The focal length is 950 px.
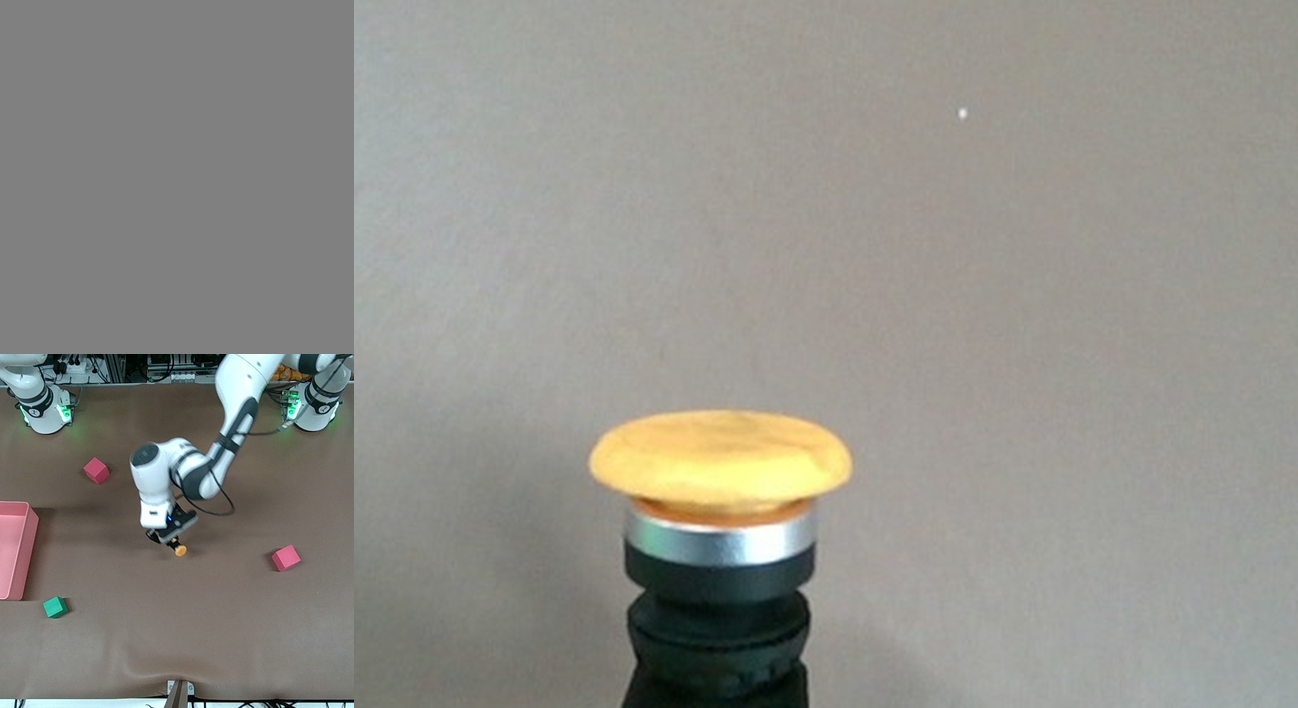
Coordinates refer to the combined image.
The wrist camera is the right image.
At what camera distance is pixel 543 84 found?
26.6 centimetres

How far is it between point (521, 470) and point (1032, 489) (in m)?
0.132

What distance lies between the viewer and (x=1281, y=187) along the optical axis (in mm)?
279

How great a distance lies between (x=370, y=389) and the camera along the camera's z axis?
238 mm

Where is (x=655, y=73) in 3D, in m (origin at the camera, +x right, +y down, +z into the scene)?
(-0.047, -0.077, 0.270)

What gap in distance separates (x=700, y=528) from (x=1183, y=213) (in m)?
0.198

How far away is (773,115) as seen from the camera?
27.0cm

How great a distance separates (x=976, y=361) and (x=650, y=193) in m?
0.098

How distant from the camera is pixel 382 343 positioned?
0.793 ft

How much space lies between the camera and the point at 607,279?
0.827 ft

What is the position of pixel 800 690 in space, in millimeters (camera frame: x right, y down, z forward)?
(-4, 50, 136)

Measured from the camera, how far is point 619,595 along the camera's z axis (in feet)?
0.756

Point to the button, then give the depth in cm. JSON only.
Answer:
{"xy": [722, 458], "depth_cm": 12.7}

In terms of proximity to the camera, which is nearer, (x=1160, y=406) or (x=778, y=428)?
(x=778, y=428)

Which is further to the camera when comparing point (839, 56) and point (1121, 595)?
point (839, 56)

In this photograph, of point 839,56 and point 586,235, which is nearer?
point 586,235

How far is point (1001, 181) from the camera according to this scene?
271 mm

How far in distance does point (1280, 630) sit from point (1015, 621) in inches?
2.75
